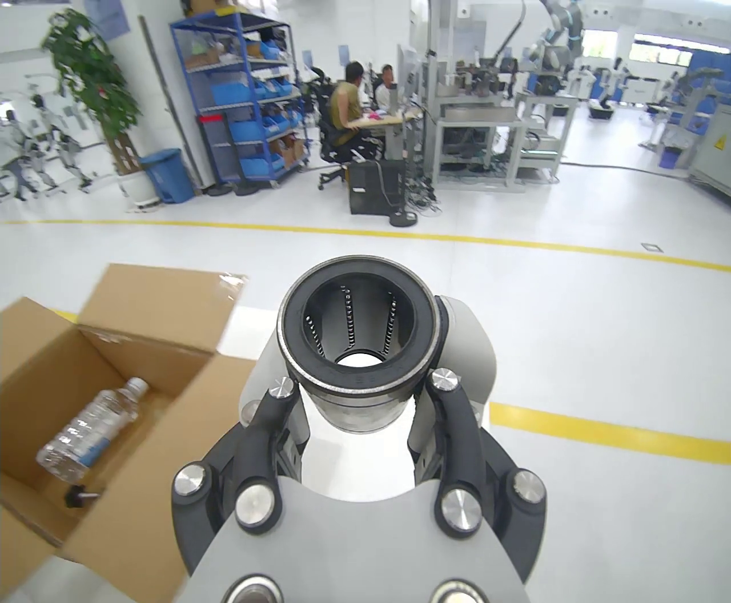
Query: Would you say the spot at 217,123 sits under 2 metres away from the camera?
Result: nope
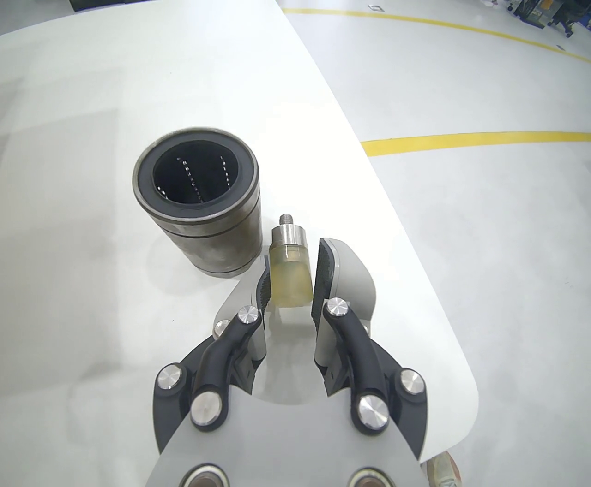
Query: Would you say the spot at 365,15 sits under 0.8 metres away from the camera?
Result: nope
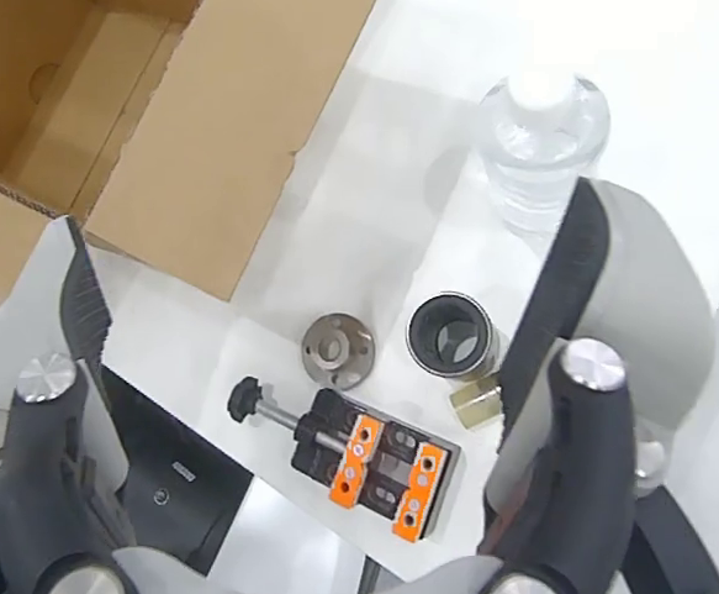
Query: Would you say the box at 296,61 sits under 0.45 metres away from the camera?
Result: yep
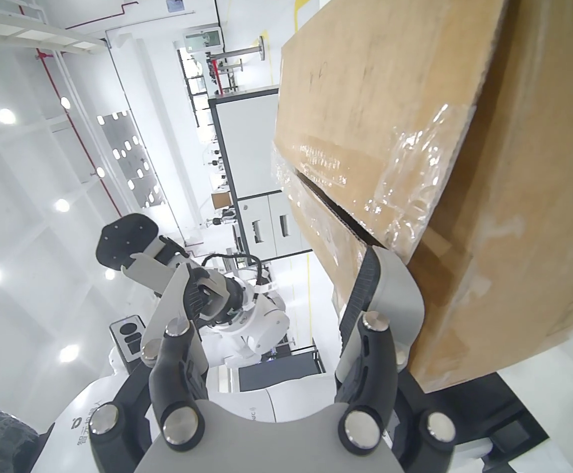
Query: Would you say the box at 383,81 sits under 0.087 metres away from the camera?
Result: nope
